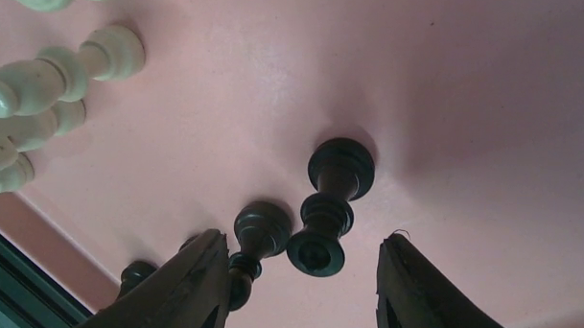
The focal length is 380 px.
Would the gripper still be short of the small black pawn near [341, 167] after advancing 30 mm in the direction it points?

no

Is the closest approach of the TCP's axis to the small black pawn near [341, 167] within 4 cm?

yes

